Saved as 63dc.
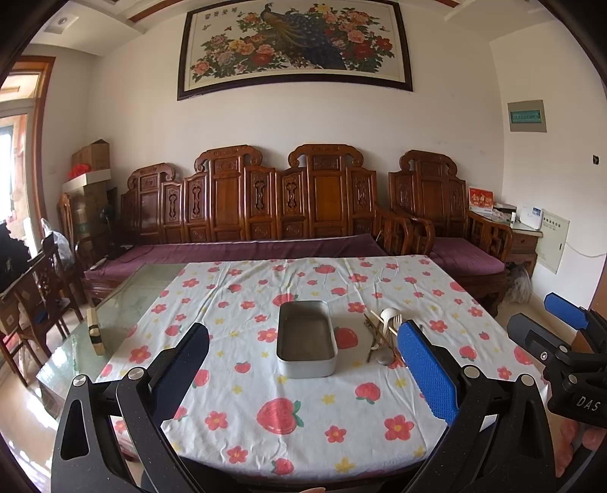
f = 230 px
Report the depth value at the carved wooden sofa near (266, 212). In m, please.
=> Around 1.58 m
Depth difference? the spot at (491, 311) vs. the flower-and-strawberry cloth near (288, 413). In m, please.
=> Around 0.81 m
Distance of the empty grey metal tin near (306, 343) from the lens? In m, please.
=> Around 0.52 m
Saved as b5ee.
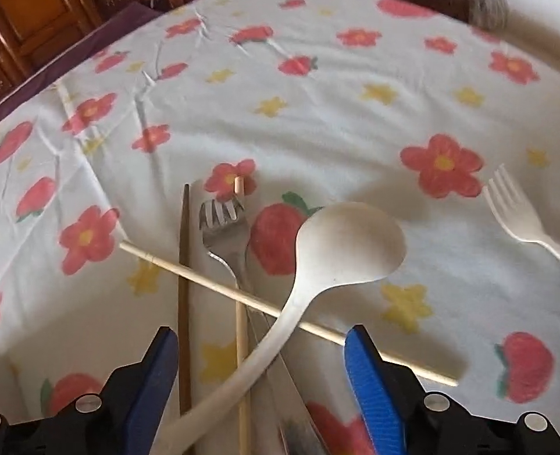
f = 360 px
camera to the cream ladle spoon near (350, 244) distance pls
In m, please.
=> Around 0.16 m
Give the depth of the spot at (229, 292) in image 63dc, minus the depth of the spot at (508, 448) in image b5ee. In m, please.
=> 0.69 m
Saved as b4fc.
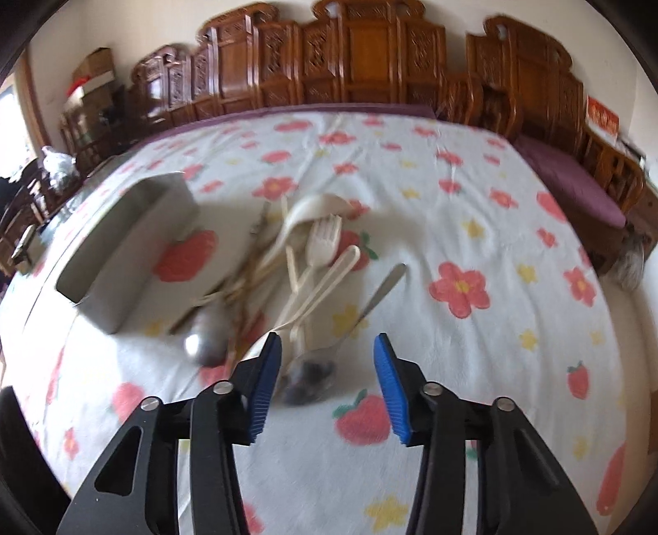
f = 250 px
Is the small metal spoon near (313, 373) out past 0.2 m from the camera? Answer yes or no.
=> No
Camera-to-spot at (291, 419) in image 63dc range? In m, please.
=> Around 0.34 m
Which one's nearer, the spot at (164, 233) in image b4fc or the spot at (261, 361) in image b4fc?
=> The spot at (261, 361) in image b4fc
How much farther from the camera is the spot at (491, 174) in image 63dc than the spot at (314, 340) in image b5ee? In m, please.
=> 1.32 m
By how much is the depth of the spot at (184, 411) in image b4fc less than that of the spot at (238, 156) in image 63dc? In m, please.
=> 1.43 m
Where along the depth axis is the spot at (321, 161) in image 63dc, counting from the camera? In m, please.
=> Around 1.51 m
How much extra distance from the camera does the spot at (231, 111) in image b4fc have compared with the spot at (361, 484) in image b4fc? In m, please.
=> Around 1.00 m
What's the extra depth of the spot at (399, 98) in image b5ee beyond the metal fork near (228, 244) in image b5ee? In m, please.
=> Around 0.06 m
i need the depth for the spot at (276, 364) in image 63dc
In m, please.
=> Around 0.47 m
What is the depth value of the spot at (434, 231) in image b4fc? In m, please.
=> Around 0.23 m
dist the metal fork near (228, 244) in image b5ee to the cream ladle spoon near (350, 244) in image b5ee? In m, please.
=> Around 0.07 m
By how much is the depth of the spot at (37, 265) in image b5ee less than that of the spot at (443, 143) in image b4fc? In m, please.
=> 0.16 m
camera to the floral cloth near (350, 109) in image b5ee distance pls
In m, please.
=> Around 0.25 m
